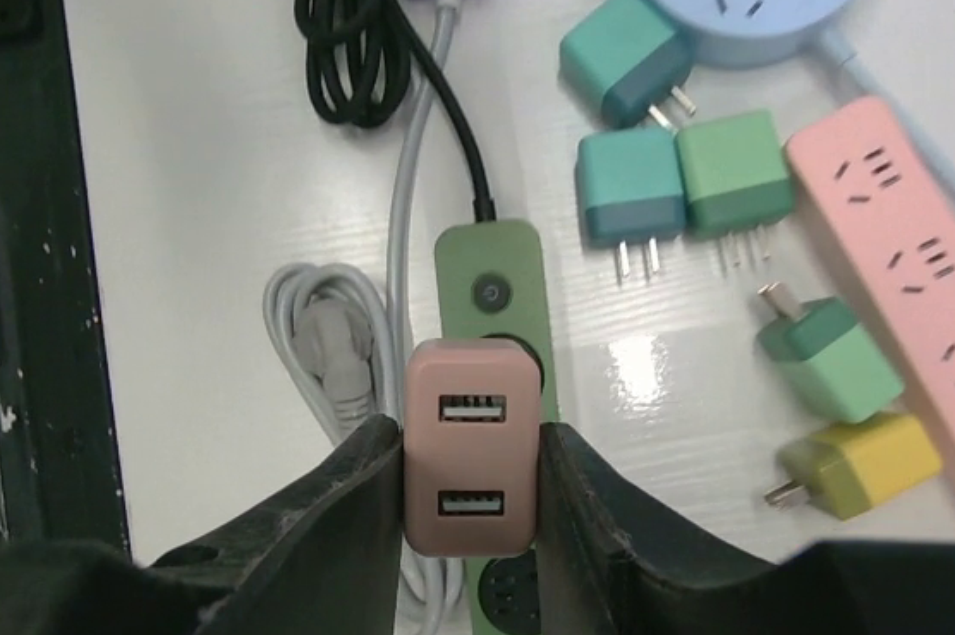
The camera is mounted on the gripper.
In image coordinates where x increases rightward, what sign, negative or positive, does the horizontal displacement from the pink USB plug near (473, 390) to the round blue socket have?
Positive
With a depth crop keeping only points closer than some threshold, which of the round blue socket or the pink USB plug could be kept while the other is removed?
The pink USB plug
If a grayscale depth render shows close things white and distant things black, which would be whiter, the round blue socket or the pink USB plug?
The pink USB plug
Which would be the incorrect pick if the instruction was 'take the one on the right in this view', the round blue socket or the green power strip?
The green power strip
